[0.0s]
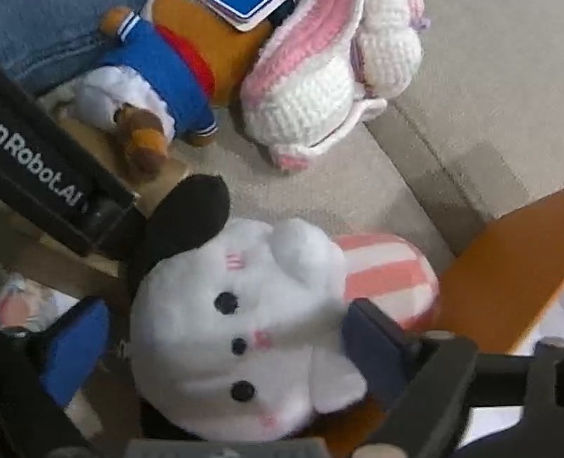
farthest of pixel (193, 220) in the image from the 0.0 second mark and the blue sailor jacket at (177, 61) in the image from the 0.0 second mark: The blue sailor jacket at (177, 61) in the image from the 0.0 second mark.
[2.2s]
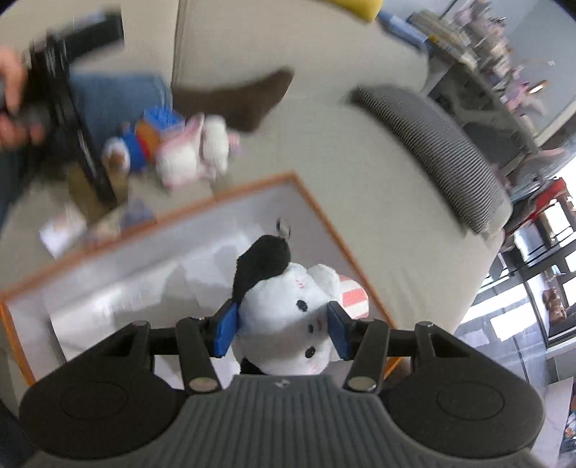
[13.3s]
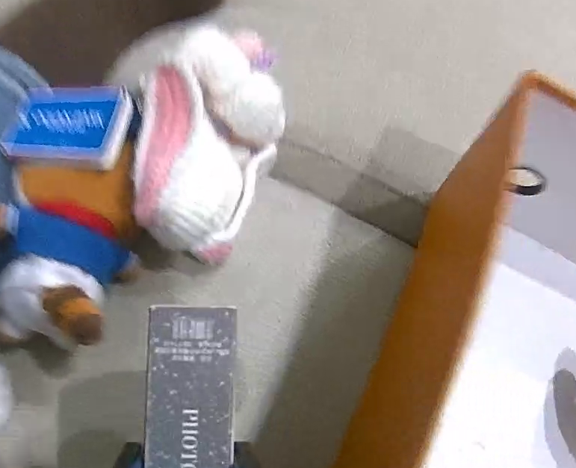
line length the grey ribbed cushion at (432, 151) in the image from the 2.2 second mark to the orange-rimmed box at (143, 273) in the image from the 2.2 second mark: 674 millimeters.
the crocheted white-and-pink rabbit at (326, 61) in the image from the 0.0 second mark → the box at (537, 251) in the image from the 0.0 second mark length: 115 millimeters.
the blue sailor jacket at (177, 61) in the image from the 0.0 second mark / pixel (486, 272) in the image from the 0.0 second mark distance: 158 millimeters.
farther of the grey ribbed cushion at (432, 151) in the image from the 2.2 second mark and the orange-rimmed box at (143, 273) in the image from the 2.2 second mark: The grey ribbed cushion.
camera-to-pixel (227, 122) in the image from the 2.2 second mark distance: 425 millimeters.
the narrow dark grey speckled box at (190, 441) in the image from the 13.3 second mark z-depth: 118 millimeters.
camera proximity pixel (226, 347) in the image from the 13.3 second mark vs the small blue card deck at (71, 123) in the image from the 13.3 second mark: Pixel (226, 347) in the image from the 13.3 second mark.
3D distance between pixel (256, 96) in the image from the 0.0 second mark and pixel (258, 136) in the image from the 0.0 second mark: 21 millimeters.
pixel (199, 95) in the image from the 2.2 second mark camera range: 381 millimeters.
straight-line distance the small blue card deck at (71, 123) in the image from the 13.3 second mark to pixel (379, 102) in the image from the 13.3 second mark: 203 millimeters.
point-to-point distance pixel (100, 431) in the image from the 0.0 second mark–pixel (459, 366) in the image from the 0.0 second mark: 169 millimeters.
